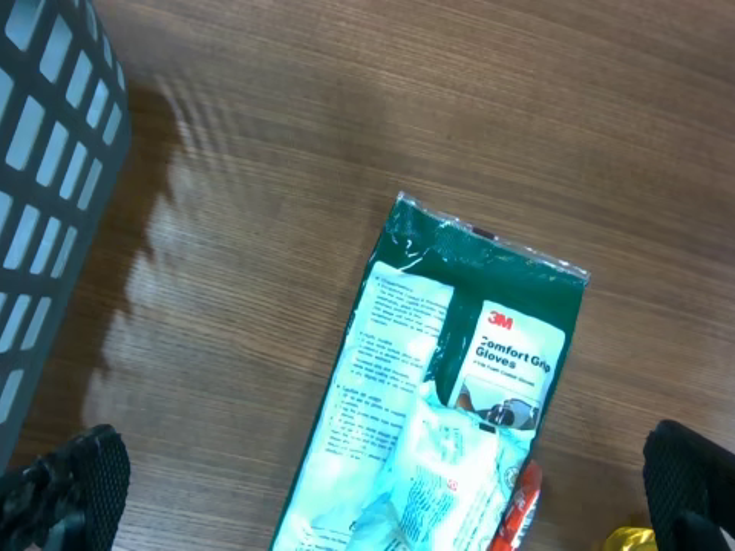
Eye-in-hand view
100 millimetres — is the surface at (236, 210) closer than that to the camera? nope
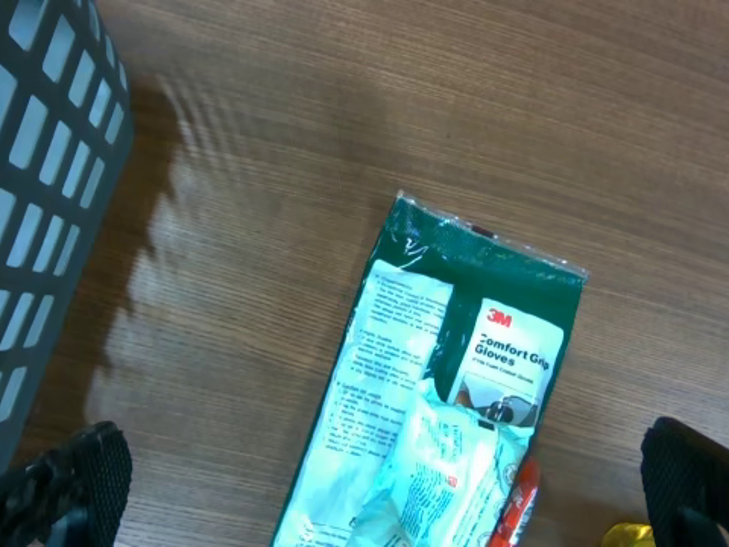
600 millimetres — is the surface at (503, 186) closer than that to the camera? yep
